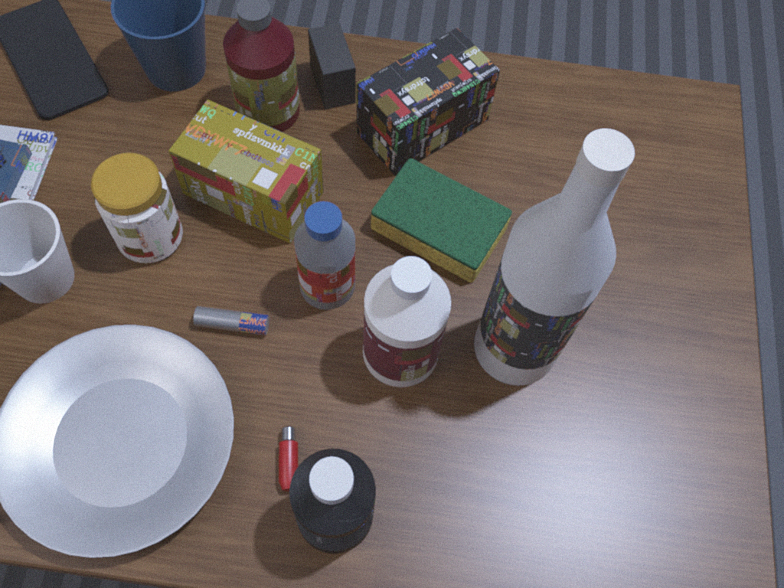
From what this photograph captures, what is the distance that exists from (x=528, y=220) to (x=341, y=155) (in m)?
0.317

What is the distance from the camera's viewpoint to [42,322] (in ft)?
2.398

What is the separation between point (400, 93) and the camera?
765 millimetres

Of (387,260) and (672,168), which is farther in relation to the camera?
(672,168)

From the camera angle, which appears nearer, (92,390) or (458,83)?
(92,390)

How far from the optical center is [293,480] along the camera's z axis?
1.928ft

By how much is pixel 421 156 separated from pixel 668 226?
0.838 ft

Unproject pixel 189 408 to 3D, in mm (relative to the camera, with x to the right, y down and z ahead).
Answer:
(-174, 98, 695)

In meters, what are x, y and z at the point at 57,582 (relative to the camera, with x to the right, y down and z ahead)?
(-0.513, 0.443, 1.243)

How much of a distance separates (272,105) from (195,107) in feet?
0.335

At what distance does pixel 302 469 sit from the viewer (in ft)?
1.924

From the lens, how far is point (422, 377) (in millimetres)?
713

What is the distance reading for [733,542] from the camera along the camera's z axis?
0.672 meters

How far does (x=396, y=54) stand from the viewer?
88.7 cm

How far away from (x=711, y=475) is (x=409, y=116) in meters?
0.416

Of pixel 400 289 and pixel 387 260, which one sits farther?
pixel 387 260

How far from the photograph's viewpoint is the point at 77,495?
66.1cm
